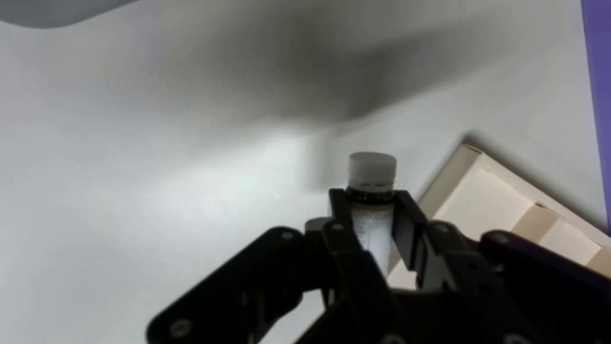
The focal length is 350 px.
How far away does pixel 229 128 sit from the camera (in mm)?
234

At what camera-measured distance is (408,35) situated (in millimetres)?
230

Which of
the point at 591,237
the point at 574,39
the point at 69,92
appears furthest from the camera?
the point at 591,237

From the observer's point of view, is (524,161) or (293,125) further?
(524,161)

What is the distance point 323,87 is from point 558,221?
0.736 feet

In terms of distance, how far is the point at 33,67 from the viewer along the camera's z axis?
208 mm

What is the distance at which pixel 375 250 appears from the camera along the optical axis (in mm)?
160

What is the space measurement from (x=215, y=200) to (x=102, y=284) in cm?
10.6

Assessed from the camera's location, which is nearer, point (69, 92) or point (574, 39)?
point (69, 92)

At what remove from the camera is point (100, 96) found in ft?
0.715

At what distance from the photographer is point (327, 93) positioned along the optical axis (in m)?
0.235

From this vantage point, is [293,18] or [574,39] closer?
[293,18]

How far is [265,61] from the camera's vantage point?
0.224 meters

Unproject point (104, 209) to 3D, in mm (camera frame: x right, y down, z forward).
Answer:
(-140, 25, 241)

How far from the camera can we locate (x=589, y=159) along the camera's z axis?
10.99 inches

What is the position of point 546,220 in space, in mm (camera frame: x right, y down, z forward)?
(190, 37, 279)

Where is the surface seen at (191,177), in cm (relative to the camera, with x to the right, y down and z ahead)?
(-8.0, 0.3, 24.2)

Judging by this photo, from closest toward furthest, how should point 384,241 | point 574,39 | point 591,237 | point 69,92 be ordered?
point 384,241
point 69,92
point 574,39
point 591,237

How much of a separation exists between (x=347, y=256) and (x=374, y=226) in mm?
57

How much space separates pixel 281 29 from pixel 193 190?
123 millimetres

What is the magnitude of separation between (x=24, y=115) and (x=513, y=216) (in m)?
0.353

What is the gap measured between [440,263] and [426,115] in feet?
0.537

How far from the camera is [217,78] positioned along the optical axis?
0.223 m
